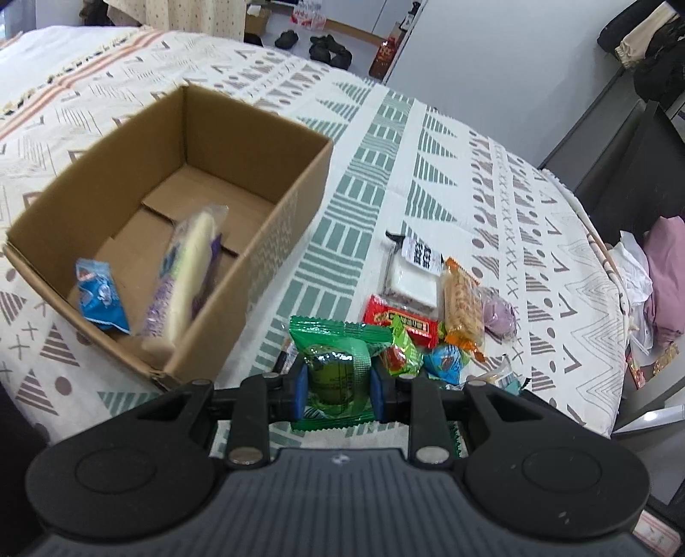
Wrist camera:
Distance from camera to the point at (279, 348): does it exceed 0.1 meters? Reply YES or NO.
YES
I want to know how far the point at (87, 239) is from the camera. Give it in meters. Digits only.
0.189
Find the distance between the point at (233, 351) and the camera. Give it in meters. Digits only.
0.218
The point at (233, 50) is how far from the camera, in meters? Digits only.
0.482
